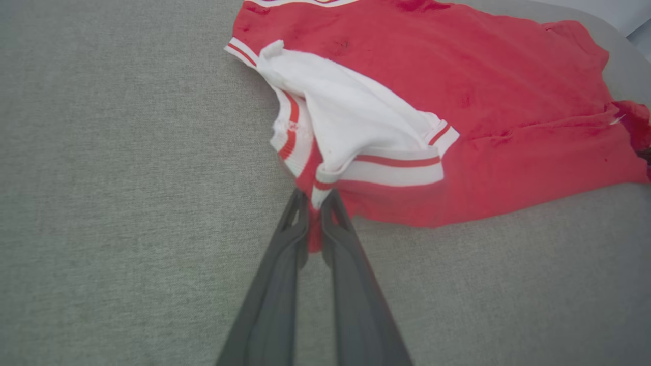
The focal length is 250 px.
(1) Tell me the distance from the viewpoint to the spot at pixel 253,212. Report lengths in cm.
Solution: The depth is 16.0 cm.
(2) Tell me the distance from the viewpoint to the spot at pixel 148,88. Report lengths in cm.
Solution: The depth is 18.6 cm.
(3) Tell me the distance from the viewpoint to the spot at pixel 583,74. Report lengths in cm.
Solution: The depth is 27.7 cm.
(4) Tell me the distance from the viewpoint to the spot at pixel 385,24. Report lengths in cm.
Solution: The depth is 25.9 cm.
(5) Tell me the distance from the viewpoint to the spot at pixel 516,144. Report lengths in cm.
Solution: The depth is 20.9 cm.
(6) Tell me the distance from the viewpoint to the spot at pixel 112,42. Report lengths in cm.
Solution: The depth is 20.3 cm.
